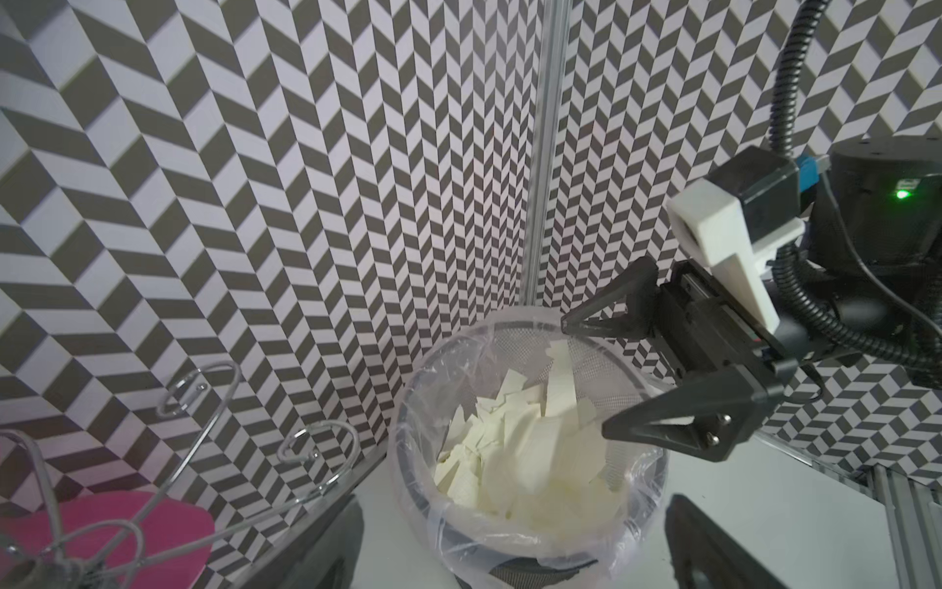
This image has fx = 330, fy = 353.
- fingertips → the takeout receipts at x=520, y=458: 28.2cm
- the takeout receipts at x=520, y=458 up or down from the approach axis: down
